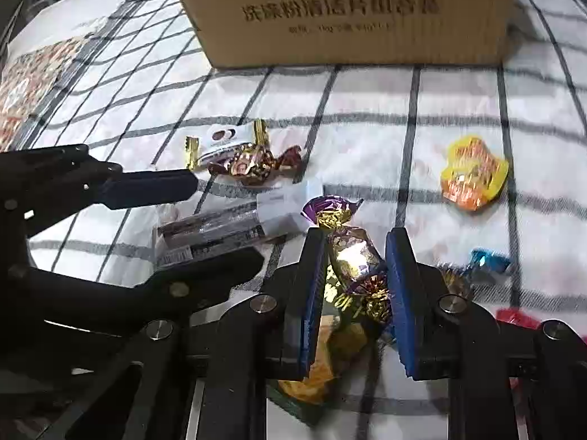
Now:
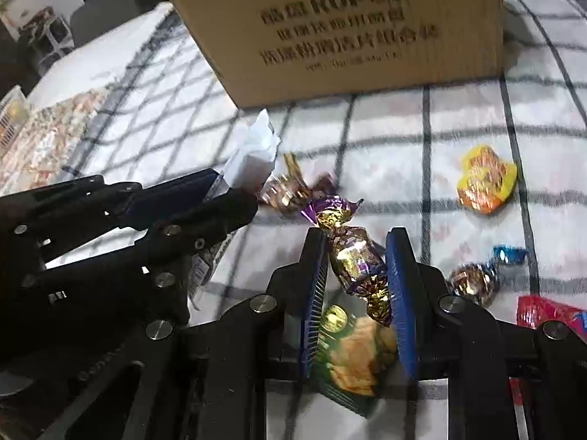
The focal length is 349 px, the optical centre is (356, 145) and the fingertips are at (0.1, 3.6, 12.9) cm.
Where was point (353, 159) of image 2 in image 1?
[328, 133]
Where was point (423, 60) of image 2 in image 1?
[418, 36]
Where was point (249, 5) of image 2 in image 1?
out of view
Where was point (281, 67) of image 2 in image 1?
[263, 26]
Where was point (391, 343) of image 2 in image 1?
[348, 348]
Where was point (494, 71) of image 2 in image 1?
[492, 60]
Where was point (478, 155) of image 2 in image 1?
[468, 145]
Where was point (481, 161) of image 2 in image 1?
[470, 153]
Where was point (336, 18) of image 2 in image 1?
out of view
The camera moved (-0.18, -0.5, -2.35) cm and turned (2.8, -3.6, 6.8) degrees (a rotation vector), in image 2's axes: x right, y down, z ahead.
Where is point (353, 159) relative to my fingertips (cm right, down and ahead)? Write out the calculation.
Match in image 1: (328, 133)
Lens distortion: small
With the camera's turn undone = (328, 133) rotated by (-2.8, 3.6, -6.8) degrees = (350, 152)
Parallax in y = 152 - 159 = -7 px, too small to triangulate
Depth ≈ 24.3 cm
Right of the camera = (x - centre x) × depth / focal length = (353 - 356) × 24.3 / 349 = -0.2 cm
Down from the camera = (y - centre y) × depth / focal length = (159 - 145) × 24.3 / 349 = 1.0 cm
Offset = (right, down, depth) - fingertips = (-0.2, 1.0, 24.3) - (0.1, 3.6, 12.9) = (-0.3, -2.6, 11.4) cm
Between the fingers? no
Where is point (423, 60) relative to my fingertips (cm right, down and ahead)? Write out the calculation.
Match in image 1: (418, 36)
Lens distortion: too large to triangulate
Depth ≈ 24.8 cm
Right of the camera ≈ 4.9 cm
Down from the camera ≈ -6.3 cm
Offset = (right, down, depth) - fingertips = (4.9, -6.3, 24.8) - (0.1, 3.6, 12.9) = (4.8, -9.9, 11.9) cm
Between the fingers? no
